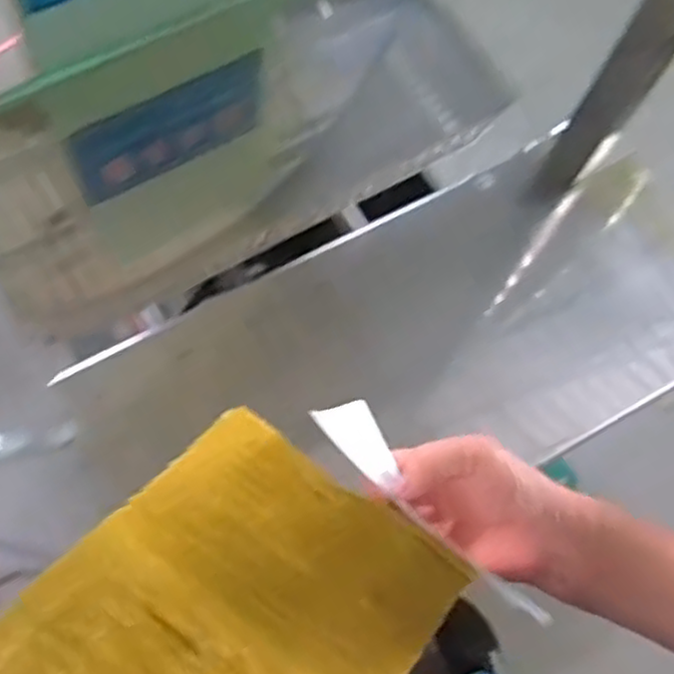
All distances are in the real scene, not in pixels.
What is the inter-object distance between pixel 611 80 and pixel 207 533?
20.31 inches

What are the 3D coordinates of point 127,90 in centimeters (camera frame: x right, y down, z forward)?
(-22.7, -25.5, 79.1)

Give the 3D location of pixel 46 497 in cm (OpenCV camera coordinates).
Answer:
(-54.7, 29.9, 127.1)

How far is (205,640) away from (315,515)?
0.090m

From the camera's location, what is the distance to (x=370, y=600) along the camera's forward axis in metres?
0.361

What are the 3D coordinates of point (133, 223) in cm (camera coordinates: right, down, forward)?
(-24.9, -13.1, 87.2)

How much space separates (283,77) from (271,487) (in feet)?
1.851

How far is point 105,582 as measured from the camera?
12.36 inches

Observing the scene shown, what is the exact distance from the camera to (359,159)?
2.851ft

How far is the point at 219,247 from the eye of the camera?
909mm

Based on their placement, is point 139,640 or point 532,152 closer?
point 139,640

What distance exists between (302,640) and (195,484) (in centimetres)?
9.5

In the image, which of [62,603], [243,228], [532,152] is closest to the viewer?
[62,603]

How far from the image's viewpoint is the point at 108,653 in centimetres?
29.7

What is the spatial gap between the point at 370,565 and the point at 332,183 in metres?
0.592

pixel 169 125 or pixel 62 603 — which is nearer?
pixel 62 603

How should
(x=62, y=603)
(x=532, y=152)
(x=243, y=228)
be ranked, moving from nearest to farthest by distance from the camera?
1. (x=62, y=603)
2. (x=532, y=152)
3. (x=243, y=228)

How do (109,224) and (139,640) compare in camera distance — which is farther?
(109,224)

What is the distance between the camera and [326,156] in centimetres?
86.8

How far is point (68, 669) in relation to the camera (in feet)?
0.942

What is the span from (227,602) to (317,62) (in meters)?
0.620

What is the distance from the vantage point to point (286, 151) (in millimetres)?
867

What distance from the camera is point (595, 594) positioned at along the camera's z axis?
0.407m
